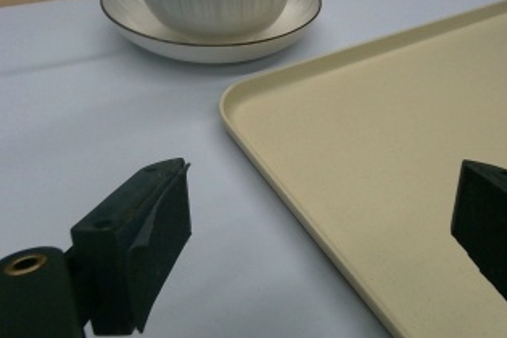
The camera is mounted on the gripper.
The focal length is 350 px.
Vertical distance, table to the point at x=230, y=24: 4.4cm
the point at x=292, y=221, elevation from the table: 0.0cm
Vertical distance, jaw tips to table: 6.8cm
